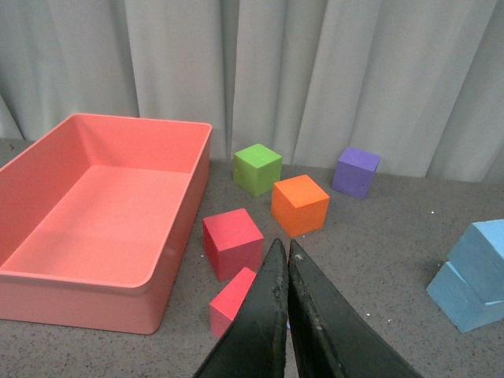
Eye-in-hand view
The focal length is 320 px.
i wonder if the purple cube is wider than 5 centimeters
Yes.
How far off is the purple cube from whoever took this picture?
About 52.7 centimeters.
